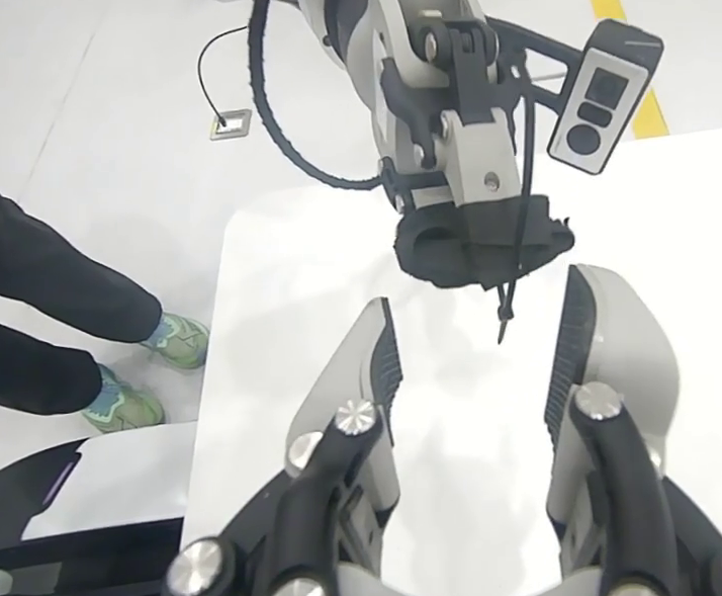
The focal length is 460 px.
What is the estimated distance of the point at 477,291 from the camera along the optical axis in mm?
399

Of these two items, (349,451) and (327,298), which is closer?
(349,451)

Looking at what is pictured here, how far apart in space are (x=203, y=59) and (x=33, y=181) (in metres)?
0.688

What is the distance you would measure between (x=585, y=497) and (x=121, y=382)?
135.0 centimetres

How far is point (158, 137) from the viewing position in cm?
171.7

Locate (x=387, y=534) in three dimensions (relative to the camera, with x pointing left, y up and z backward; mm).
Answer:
(-23, -174, -334)

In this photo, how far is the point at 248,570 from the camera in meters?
0.077

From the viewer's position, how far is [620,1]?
1439 mm

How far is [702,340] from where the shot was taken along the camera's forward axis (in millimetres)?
321

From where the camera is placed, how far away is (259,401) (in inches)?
16.11

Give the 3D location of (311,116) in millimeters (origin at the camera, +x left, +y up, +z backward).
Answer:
(141, 602, -1581)

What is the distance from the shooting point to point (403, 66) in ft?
0.570

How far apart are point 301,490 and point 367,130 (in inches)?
60.46

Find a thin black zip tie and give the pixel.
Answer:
(527,135)

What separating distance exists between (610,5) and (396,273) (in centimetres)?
167.5

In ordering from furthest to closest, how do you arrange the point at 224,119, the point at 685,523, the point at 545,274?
the point at 224,119 → the point at 545,274 → the point at 685,523

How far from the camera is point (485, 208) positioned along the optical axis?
0.162 m

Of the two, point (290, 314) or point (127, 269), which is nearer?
point (290, 314)
